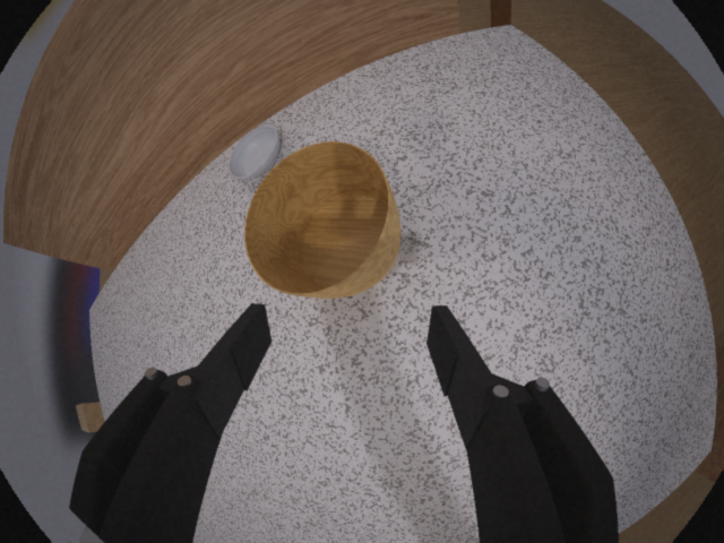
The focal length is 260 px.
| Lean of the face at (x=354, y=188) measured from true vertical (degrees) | 12 |
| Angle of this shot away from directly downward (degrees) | 21 |
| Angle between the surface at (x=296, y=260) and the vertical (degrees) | 12 |
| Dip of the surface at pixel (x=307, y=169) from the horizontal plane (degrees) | 88 |
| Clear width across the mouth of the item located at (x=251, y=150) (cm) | 9.5 |
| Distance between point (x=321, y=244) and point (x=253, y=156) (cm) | 21.8 |
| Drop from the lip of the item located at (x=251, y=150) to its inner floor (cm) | 2.3 |
